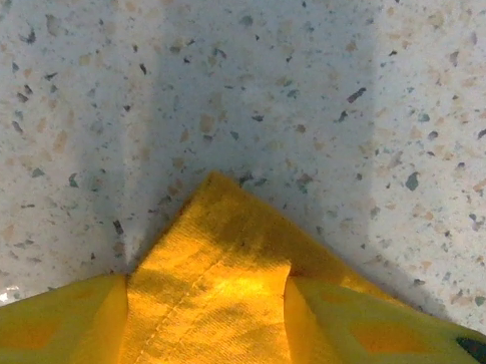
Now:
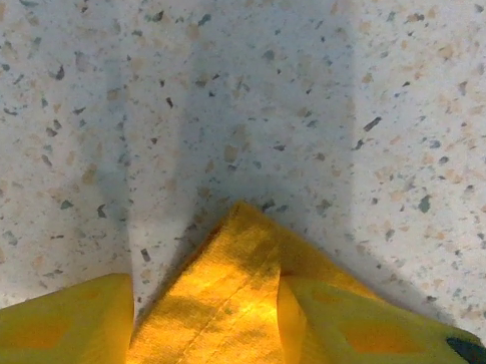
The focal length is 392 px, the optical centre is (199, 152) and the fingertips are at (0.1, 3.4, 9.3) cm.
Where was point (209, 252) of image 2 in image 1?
[181, 224]
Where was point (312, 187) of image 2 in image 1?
[292, 160]
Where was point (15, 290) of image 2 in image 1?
out of view
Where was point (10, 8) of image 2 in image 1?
out of view
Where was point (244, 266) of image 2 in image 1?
[216, 240]
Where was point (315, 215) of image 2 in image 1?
[295, 189]
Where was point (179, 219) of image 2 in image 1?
[153, 190]
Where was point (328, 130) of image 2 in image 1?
[309, 101]
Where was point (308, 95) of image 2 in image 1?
[288, 63]
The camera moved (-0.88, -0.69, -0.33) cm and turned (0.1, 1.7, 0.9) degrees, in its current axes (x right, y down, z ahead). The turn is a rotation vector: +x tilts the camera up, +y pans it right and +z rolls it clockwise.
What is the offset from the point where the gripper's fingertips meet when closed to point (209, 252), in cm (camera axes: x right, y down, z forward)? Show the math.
Match in image 1: (181, 224)
Lens distortion: small
With the camera's turn undone = (181, 224) rotated by (-0.1, -1.7, -0.9) degrees = (170, 225)
Parallax in x = 170 - 209 = -39 px
Pixels from centre = 170 - 199 = -29 px
Depth = (focal length · move right - pixels from centre · move ahead) / parallax = (392 · (-0.88) - (-29) · (-0.33)) / (-39) = (-344.96 - 9.57) / (-39) = -354.53 / (-39) = 9.1 cm
Right of the camera = (x - centre x) · depth / focal length = (209 - 199) · 9.1 / 392 = 0.2 cm
Down from the camera = (y - centre y) · depth / focal length = (252 - 152) · 9.1 / 392 = 2.3 cm
From the fingertips = (right, down, depth) - fingertips = (0.2, 2.3, 9.1) - (0.1, 3.4, 9.3) = (0.1, -1.1, -0.2) cm
Would closing now pinch that exact spot? maybe
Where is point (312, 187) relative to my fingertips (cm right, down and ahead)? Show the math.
Match in image 1: (292, 160)
Lens distortion: small
With the camera's turn undone = (292, 160) rotated by (-0.1, -1.7, -0.9) degrees = (280, 159)
Parallax in x = 280 - 312 = -32 px
Pixels from centre = 280 - 199 = 81 px
Depth = (focal length · move right - pixels from centre · move ahead) / parallax = (392 · (-0.88) - 81 · (-0.33)) / (-32) = (-344.96 - (-26.73)) / (-32) = -318.23 / (-32) = 9.9 cm
Right of the camera = (x - centre x) · depth / focal length = (312 - 199) · 9.9 / 392 = 2.9 cm
Down from the camera = (y - centre y) · depth / focal length = (187 - 152) · 9.9 / 392 = 0.9 cm
From the fingertips = (right, down, depth) - fingertips = (2.9, 0.9, 9.9) - (0.1, 3.4, 9.3) = (2.8, -2.5, 0.6) cm
Would closing now pinch that exact spot? no
